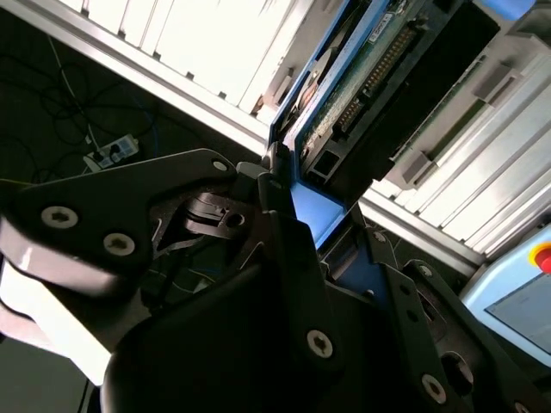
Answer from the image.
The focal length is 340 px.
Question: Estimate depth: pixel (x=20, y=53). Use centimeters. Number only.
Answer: 114.8

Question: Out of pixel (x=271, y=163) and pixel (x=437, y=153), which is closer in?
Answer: pixel (x=271, y=163)

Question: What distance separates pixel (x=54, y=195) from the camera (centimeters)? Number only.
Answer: 7.2

